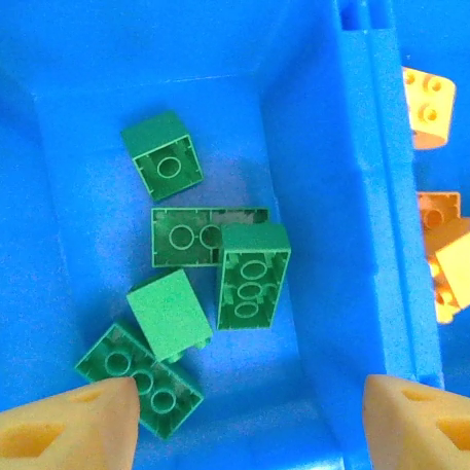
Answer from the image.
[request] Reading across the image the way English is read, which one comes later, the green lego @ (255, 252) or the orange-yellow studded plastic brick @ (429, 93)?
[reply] the orange-yellow studded plastic brick
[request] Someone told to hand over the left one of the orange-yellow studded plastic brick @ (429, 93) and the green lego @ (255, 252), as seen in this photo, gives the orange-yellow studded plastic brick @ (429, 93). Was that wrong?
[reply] yes
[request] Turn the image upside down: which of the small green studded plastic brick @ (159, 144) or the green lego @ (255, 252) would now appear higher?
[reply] the green lego
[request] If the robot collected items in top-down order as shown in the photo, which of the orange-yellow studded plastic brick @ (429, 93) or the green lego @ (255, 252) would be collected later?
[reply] the green lego
